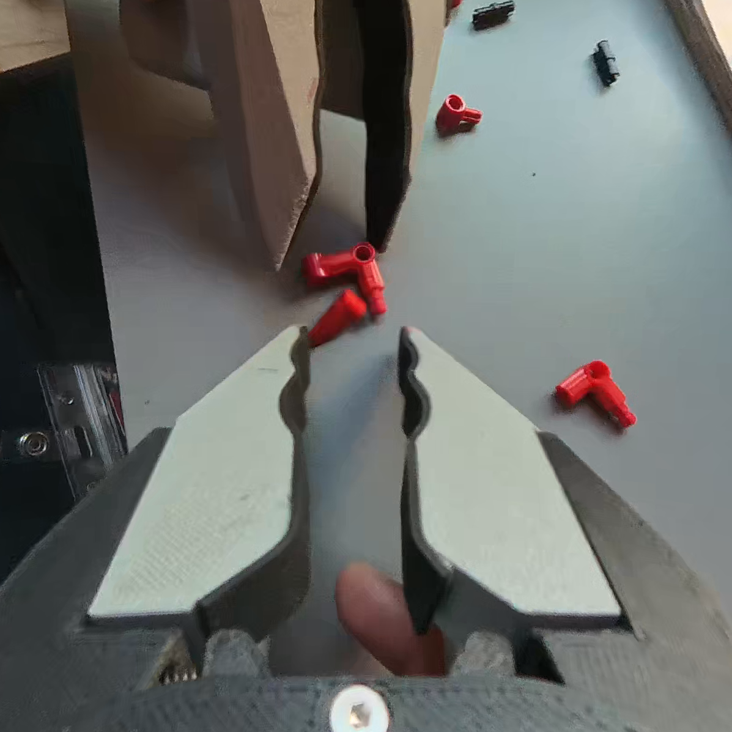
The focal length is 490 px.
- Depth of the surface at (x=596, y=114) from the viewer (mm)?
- Roughly 191 millimeters.
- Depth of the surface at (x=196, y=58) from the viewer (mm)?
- Roughly 114 millimeters.
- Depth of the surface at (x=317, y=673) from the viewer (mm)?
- Roughly 130 millimeters.
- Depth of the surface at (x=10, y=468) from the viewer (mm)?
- Roughly 168 millimeters.
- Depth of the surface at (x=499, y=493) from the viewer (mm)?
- Roughly 81 millimeters.
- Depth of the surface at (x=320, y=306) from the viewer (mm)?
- Roughly 159 millimeters.
